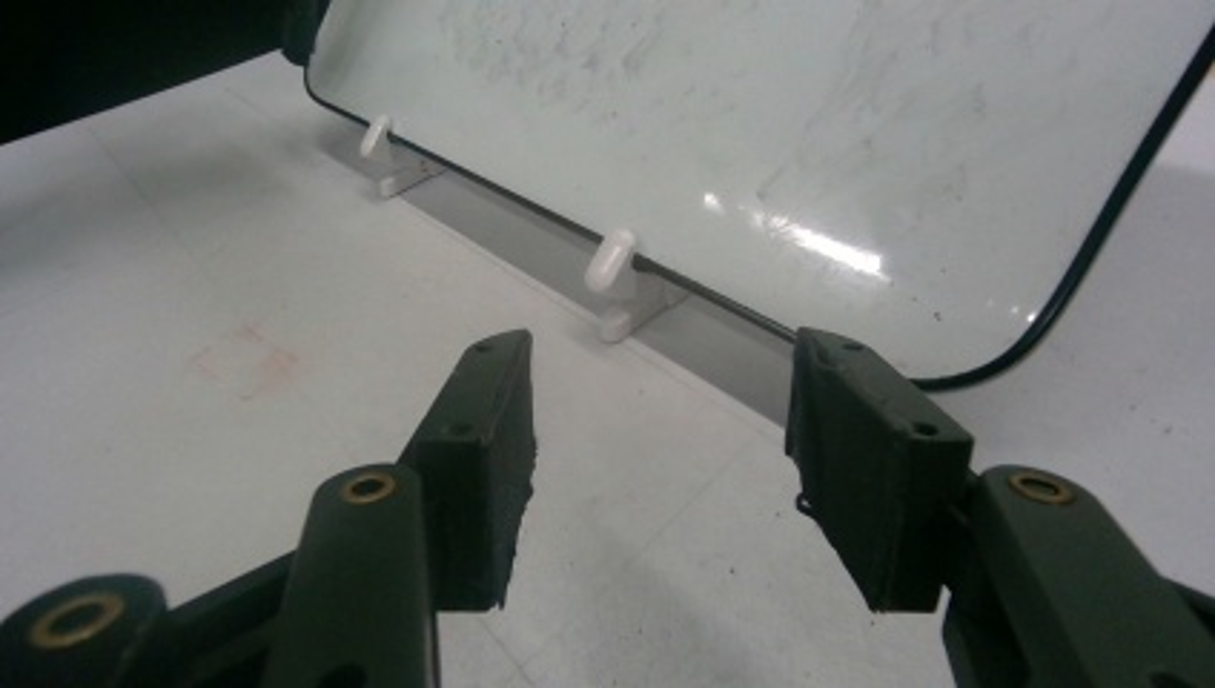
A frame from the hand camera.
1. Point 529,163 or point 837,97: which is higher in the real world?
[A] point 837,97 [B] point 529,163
A
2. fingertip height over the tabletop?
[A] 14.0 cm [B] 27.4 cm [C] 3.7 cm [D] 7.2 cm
D
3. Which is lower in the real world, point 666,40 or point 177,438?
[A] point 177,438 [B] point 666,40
A
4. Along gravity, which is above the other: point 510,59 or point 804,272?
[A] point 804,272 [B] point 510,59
B
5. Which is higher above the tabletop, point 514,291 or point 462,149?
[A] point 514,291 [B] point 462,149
B
